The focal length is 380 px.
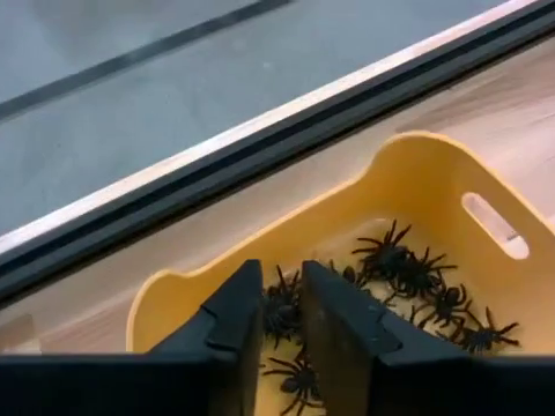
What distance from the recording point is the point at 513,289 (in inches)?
6.52

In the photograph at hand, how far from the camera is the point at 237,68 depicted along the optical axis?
1.33 metres

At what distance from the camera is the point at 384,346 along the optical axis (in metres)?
0.06

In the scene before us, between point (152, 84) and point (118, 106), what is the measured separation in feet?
0.47

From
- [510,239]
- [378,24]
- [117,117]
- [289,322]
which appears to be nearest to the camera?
[289,322]

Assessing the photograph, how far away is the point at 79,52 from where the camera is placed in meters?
1.38

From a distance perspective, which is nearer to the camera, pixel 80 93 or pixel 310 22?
pixel 80 93

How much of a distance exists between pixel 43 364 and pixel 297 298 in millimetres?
155

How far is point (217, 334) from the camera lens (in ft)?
0.21

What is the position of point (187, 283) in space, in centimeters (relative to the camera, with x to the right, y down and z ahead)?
(-3.8, 3.2, 15.4)

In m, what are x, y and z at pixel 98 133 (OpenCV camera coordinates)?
(-0.602, -0.251, 1.215)

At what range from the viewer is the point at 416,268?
0.19 meters

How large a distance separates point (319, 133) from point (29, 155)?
1287 millimetres

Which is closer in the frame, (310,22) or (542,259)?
(542,259)

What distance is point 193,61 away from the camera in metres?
1.35

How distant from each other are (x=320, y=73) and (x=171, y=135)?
559mm

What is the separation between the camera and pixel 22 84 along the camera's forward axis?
130.7 cm

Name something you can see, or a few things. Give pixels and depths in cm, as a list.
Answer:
- orange bin (430, 173): 17.2 cm
- black spider (280, 320): 17.7 cm
